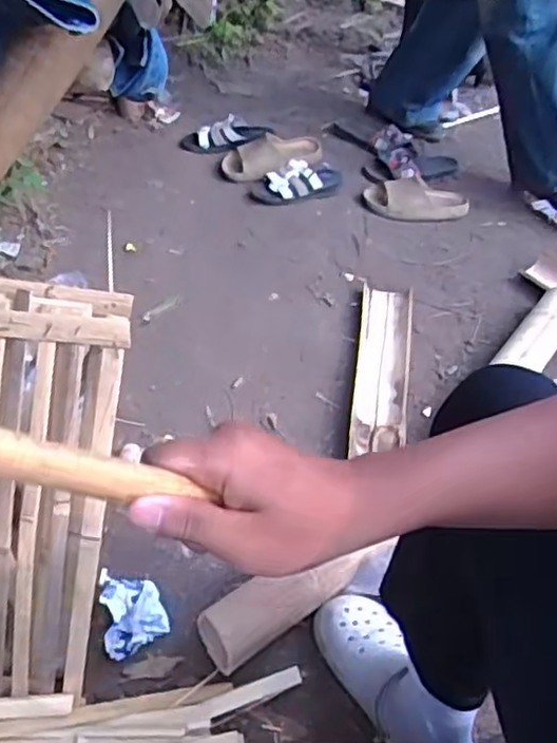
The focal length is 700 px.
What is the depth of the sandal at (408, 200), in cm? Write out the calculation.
Edge pixels: (361, 200), (468, 200)
Real span ≈ 27.6 cm
Apparent span = 468 − 361 = 107 px
Distance from the camera = focal length × real span ÷ apparent span = 700 × 27.6 ÷ 107 = 180.6 cm
